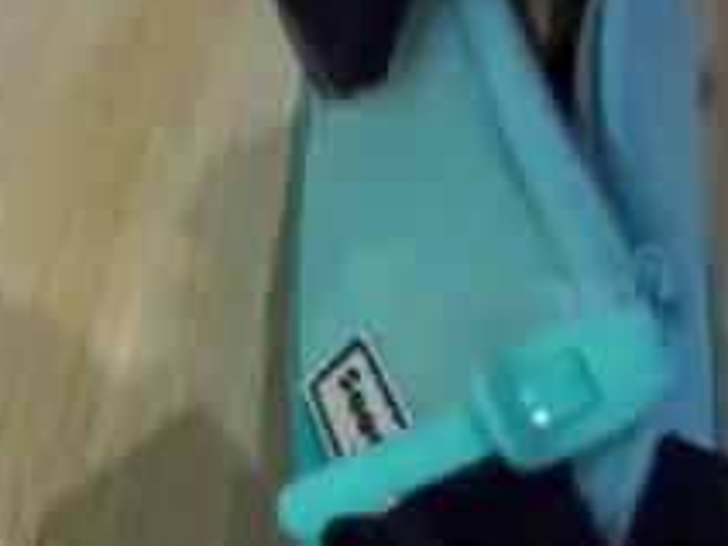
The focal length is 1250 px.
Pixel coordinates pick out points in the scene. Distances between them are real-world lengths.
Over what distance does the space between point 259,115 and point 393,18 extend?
138mm

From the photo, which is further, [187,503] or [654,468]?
[187,503]

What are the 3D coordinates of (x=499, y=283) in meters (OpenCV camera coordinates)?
(0.021, 0.002, 0.195)

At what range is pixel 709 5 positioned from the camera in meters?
0.360

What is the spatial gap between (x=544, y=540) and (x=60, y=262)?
0.584 ft

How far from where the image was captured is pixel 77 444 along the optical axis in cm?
27.8

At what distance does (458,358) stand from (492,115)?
0.126 feet

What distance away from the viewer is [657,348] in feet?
0.600

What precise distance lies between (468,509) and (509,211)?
2.00 inches

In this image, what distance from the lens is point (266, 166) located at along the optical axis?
0.325 meters

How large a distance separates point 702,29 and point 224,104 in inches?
5.20

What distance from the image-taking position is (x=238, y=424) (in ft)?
0.924

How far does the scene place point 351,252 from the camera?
8.48 inches

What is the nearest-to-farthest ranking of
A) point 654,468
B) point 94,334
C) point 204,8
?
1. point 654,468
2. point 94,334
3. point 204,8

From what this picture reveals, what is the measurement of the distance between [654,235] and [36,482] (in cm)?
14.9

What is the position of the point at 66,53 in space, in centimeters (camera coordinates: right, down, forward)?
(-8.2, -6.0, 34.7)

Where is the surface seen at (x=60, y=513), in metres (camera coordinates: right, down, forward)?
(-0.067, 0.053, 0.268)

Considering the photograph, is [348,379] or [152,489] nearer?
[348,379]

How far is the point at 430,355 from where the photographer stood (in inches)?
7.96

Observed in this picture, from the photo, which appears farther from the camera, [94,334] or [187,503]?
[94,334]

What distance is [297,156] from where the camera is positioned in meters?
0.326

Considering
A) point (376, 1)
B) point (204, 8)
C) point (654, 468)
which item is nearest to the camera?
point (654, 468)

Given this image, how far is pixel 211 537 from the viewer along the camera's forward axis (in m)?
0.266
